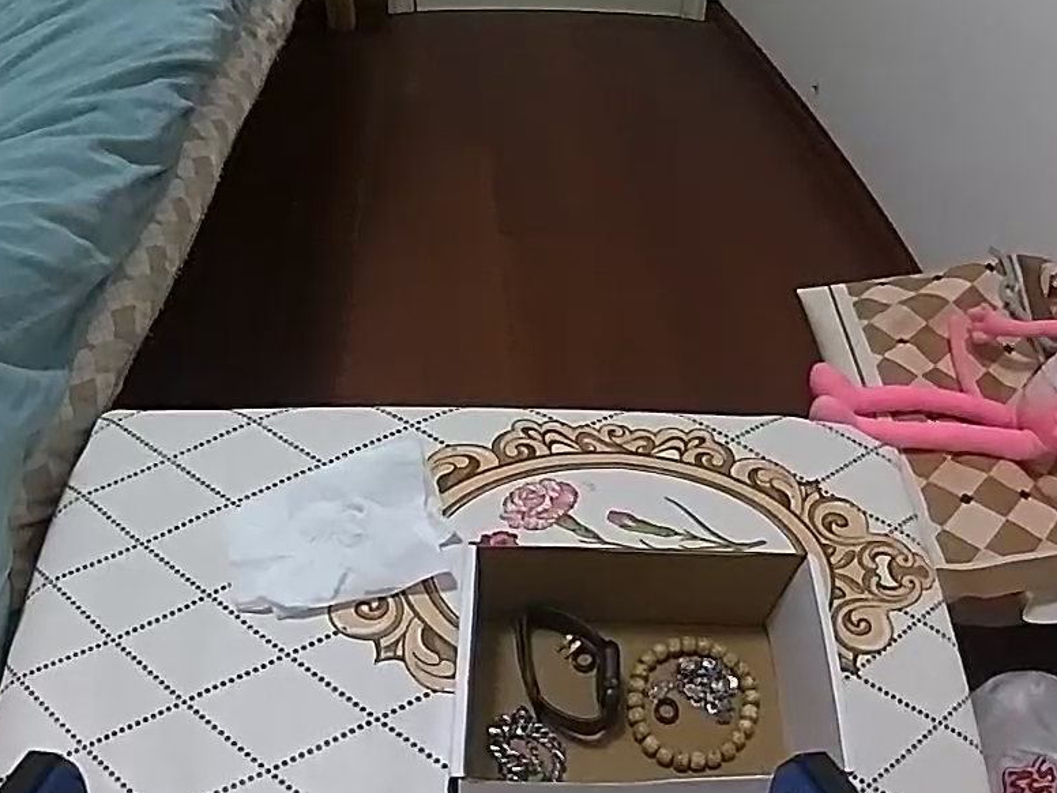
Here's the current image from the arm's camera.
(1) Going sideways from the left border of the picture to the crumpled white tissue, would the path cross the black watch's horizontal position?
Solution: no
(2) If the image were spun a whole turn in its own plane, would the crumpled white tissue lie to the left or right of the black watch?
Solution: left
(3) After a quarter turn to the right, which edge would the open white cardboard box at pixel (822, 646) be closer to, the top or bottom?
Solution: bottom
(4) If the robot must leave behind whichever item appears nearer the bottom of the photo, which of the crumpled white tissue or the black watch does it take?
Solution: the crumpled white tissue
